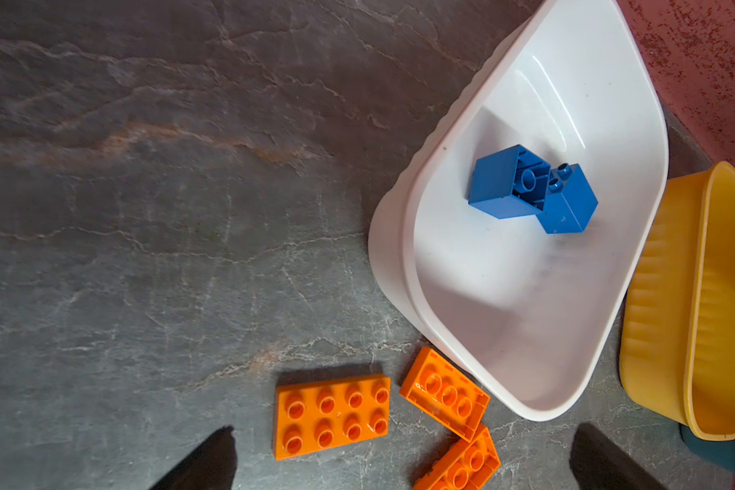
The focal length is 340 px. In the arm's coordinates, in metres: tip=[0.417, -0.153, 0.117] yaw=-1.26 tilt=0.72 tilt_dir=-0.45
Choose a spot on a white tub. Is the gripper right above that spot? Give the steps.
White tub: at (510, 294)
Where the gripper would land: (299, 357)
Gap right in the image ≈ 0.161 m
Gap up in the image ≈ 0.024 m
Image right, in the arm's axes = (cos(yaw), sin(yaw)) = (cos(-1.26), sin(-1.26)) = (0.306, -0.952)
Image up, in the arm's axes = (-sin(yaw), cos(yaw)) = (0.952, 0.306)
Move = gap right × image right + gap up × image up = 0.161 × (0.306, -0.952) + 0.024 × (0.952, 0.306) = (0.072, -0.146) m
Goal = tip + move = (0.417, -0.153) + (0.072, -0.146) = (0.489, -0.299) m
Distance to move = √(0.072² + (-0.146)²) = 0.163 m
Lined up (within 0.02 m)? 0.163 ≥ 0.02, so no
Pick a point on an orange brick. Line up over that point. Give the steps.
Orange brick: at (328, 413)
Where the gripper would land: (299, 357)
Gap right in the image ≈ 0.012 m
Gap up in the image ≈ -0.026 m
Image right, in the arm's axes = (cos(yaw), sin(yaw)) = (cos(-1.26), sin(-1.26)) = (0.306, -0.952)
Image up, in the arm's axes = (-sin(yaw), cos(yaw)) = (0.952, 0.306)
Move = gap right × image right + gap up × image up = 0.012 × (0.306, -0.952) + (-0.026) × (0.952, 0.306) = (-0.021, -0.019) m
Goal = tip + move = (0.417, -0.153) + (-0.021, -0.019) = (0.396, -0.172) m
Distance to move = √((-0.021)² + (-0.019)²) = 0.028 m
Already lined up (within 0.02 m)? 0.028 ≥ 0.02, so no
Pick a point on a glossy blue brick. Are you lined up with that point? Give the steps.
Glossy blue brick: at (510, 178)
Where the gripper would land: (299, 357)
Gap right in the image ≈ 0.114 m
Gap up in the image ≈ 0.095 m
Image right, in the arm's axes = (cos(yaw), sin(yaw)) = (cos(-1.26), sin(-1.26)) = (0.306, -0.952)
Image up, in the arm's axes = (-sin(yaw), cos(yaw)) = (0.952, 0.306)
Move = gap right × image right + gap up × image up = 0.114 × (0.306, -0.952) + 0.095 × (0.952, 0.306) = (0.125, -0.079) m
Goal = tip + move = (0.417, -0.153) + (0.125, -0.079) = (0.542, -0.232) m
Distance to move = √(0.125² + (-0.079)²) = 0.148 m
Lined up (within 0.02 m)? 0.148 ≥ 0.02, so no
